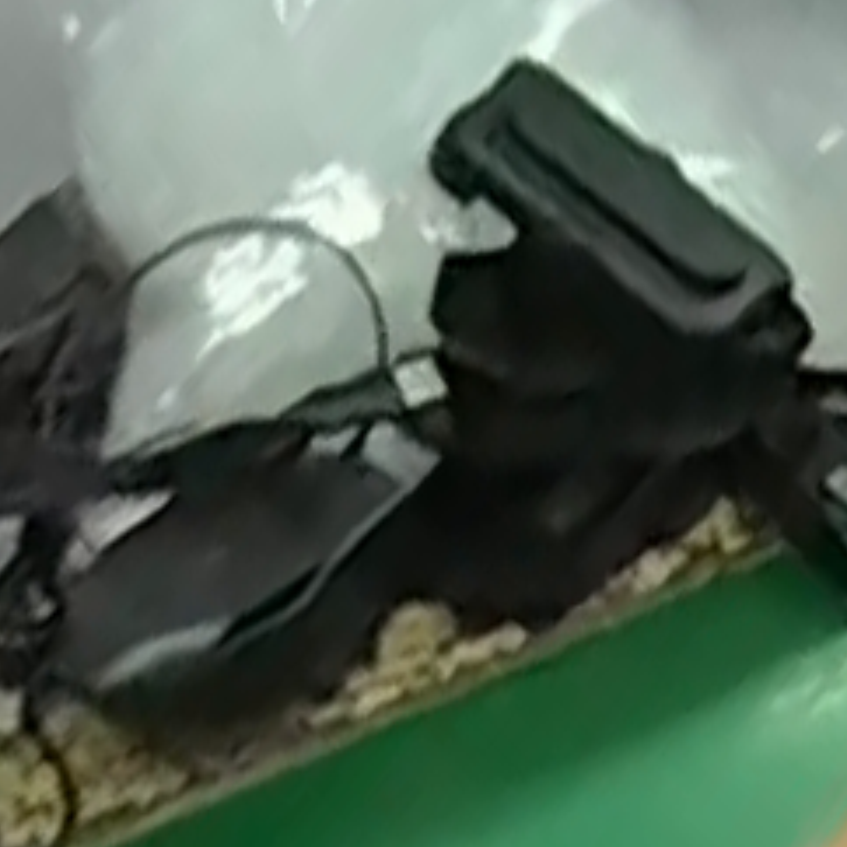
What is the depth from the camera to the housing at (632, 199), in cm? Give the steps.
Edge pixels: (465, 106), (753, 320)
Physical size across the view: about 10.2 cm
Apparent size = sqrt((753 - 465)^2 + (320 - 106)^2) = 359 px
Focal length: about 2180 px
Depth = focal length * physical size / apparent size = 2180 * 10.2 / 359 = 61.9 cm
